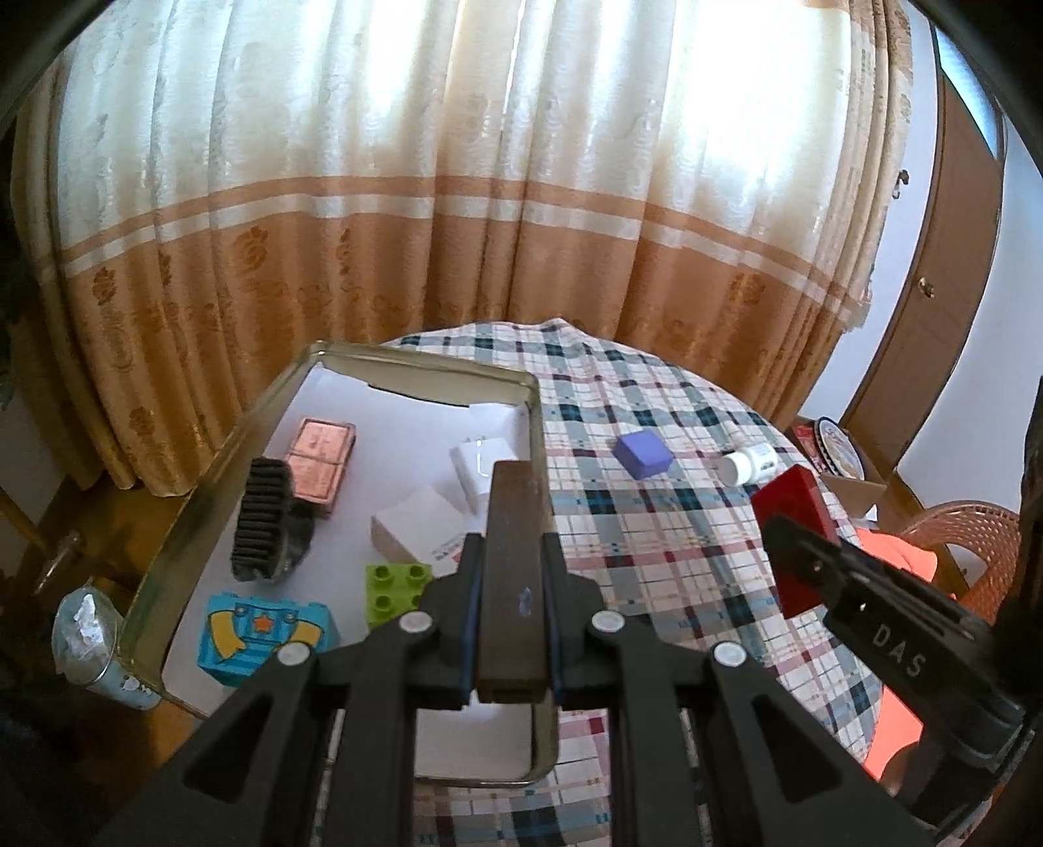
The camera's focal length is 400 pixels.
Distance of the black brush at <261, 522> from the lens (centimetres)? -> about 16.9 cm
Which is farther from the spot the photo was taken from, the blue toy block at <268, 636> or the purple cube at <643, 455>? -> the purple cube
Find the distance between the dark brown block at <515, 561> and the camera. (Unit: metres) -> about 0.101 m
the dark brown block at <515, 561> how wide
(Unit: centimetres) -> about 1.5 cm
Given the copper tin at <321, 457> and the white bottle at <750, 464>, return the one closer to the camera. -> the copper tin
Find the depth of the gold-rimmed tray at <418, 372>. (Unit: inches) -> about 12.7 in
